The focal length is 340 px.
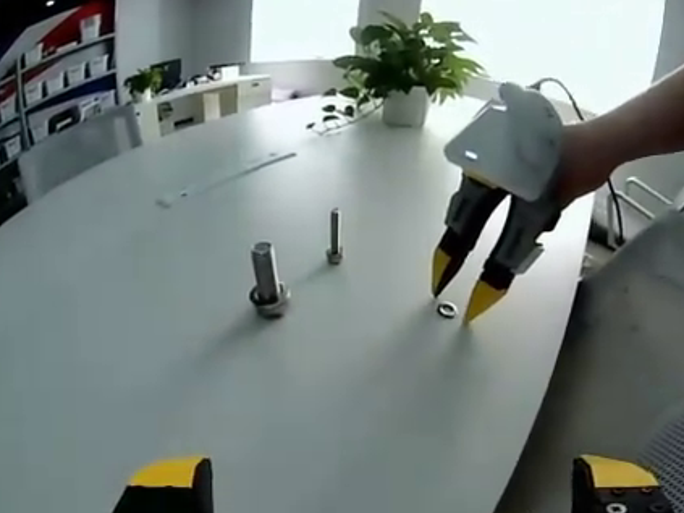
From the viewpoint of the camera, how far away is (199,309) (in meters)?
0.312

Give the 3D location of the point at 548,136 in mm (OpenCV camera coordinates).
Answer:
(128, -83, 182)

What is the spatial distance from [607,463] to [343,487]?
158 mm

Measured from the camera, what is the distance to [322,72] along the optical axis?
2.799 m

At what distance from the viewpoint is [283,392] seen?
0.237 metres

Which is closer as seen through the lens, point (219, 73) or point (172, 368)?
point (172, 368)

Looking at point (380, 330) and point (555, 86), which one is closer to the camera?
point (380, 330)

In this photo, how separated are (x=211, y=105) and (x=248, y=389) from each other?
9.453 ft

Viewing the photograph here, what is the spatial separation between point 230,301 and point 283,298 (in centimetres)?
6.1

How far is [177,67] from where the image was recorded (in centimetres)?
262.5

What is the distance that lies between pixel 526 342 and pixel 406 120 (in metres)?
0.791

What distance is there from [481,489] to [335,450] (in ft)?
0.332

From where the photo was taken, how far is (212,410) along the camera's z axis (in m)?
0.222

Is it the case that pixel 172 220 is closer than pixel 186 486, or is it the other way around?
pixel 186 486

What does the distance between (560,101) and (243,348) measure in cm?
231.8

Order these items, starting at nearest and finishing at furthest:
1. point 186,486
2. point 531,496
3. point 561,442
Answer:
point 186,486 < point 531,496 < point 561,442

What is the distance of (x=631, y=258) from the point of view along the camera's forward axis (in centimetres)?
28.8

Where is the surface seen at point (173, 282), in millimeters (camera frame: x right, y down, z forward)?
(-188, 22, 349)

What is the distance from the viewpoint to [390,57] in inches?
32.12

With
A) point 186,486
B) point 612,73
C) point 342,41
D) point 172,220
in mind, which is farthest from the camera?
point 342,41

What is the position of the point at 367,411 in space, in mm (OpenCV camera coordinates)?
(17, 109, 223)

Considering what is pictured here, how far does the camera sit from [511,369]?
0.820 ft

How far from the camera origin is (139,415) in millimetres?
213
